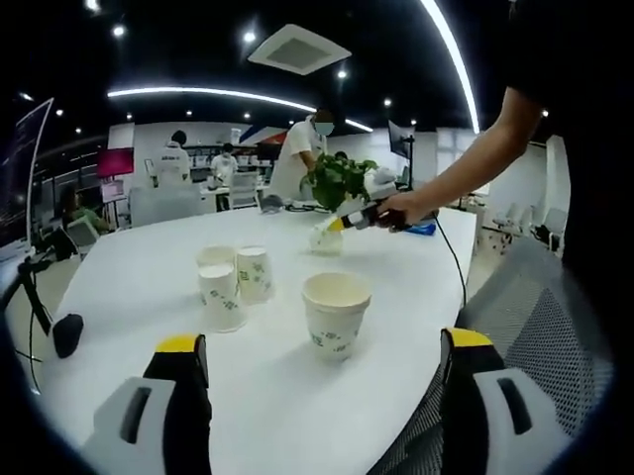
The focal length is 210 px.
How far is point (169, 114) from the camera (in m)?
3.367
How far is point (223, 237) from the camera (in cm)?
68.3
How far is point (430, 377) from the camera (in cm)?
18.2
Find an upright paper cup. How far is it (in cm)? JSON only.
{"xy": [337, 312], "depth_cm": 18.7}
